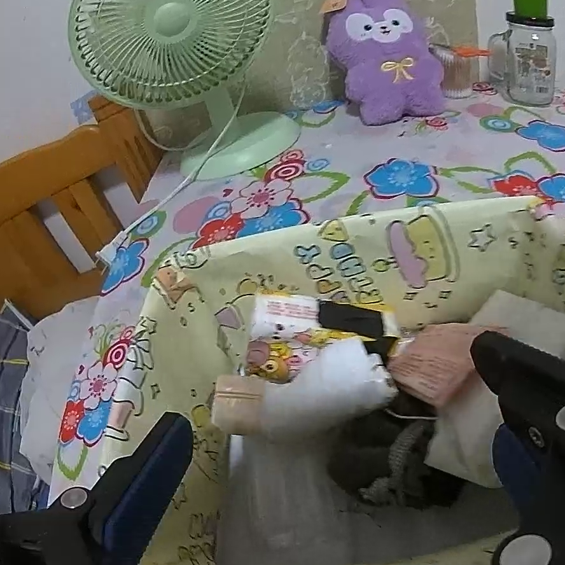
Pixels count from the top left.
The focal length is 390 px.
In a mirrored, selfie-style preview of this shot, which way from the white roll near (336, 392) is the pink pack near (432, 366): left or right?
left
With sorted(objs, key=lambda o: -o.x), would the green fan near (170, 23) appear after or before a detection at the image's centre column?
after
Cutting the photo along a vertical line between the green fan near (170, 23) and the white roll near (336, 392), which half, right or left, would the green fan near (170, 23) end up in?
left
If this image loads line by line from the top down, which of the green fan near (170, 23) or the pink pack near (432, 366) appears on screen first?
the green fan
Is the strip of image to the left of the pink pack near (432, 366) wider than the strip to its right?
yes
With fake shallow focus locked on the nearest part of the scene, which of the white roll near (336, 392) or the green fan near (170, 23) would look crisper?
the white roll
